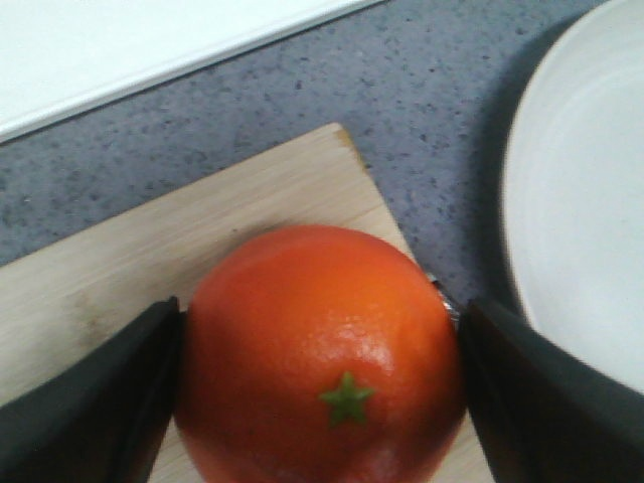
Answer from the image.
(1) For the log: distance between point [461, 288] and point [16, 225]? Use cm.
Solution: My estimate is 15.4 centimetres.
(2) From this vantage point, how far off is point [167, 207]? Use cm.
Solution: Close to 15.6 centimetres.
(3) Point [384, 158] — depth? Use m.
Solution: Somewhere near 0.190 metres.
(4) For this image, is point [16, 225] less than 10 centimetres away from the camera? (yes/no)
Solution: no
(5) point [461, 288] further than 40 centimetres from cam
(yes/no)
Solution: no
